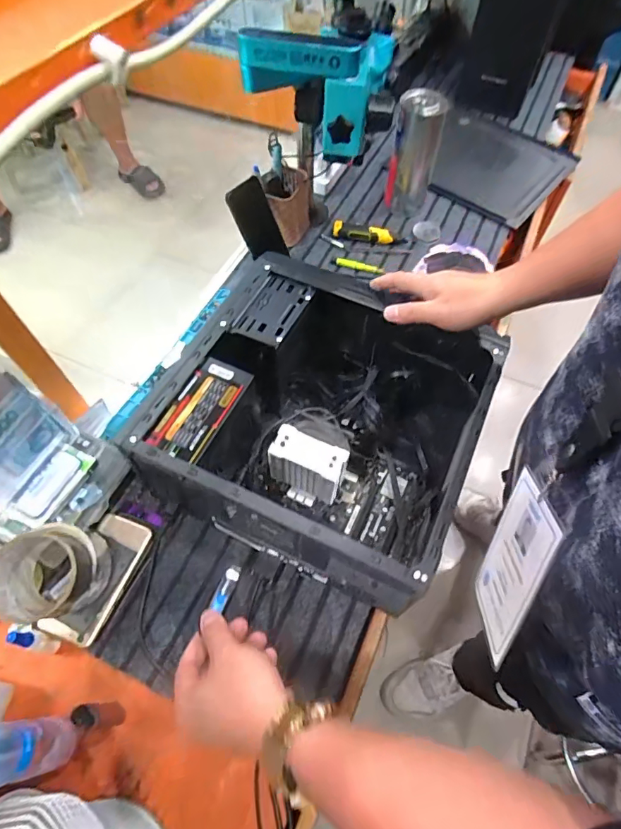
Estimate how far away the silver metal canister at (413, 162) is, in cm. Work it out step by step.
Opposite edges: (428, 88), (395, 216)
Actual size ~ 25.1 cm
Size in the image = sqrt((428 - 395)**2 + (216 - 88)**2) = 132 px
Focal length ~ 470 px
Distance = focal length * actual size / size in the image = 470 * 25.1 / 132 = 89.4 cm
